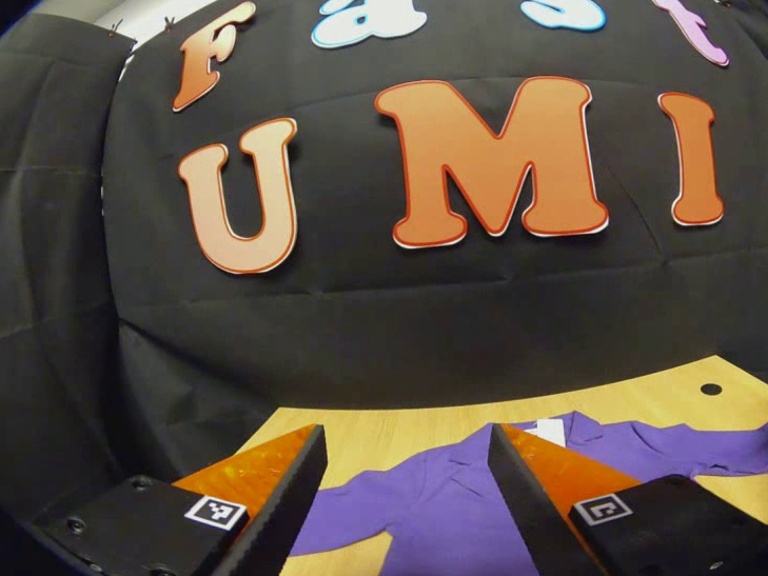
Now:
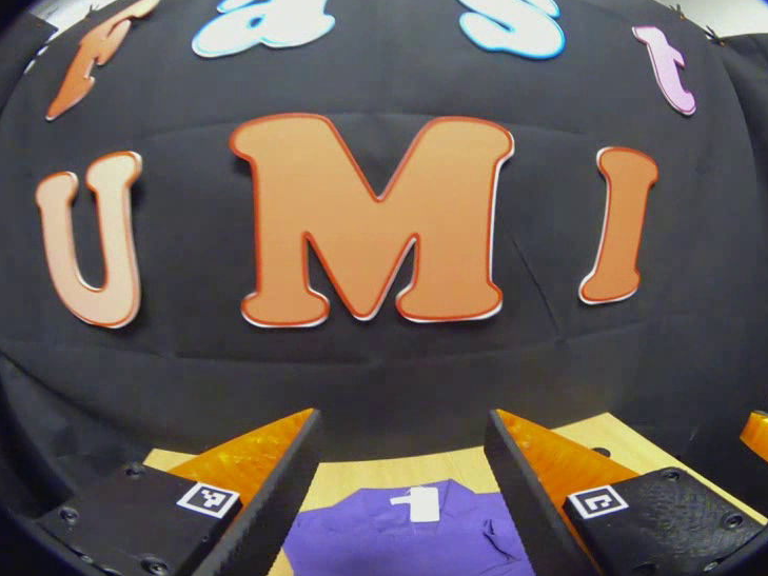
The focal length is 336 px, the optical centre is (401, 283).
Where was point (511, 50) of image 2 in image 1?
[567, 26]
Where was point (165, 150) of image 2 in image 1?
[313, 116]
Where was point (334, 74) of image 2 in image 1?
[441, 53]
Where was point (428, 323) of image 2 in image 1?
[550, 238]
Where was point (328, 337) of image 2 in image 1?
[466, 256]
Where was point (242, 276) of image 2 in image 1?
[394, 205]
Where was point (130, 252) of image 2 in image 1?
[289, 198]
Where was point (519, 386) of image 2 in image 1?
[634, 310]
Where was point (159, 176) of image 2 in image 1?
[313, 134]
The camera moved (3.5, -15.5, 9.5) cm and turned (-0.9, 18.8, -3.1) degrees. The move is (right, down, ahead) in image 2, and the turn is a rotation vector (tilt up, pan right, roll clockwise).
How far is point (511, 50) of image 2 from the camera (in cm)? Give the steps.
Match in image 1: (567, 26)
Lens distortion: too large to triangulate
Estimated depth ≈ 38.8 cm
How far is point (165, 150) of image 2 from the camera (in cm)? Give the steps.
Match in image 1: (313, 116)
Lens distortion: too large to triangulate
Estimated depth ≈ 36.4 cm
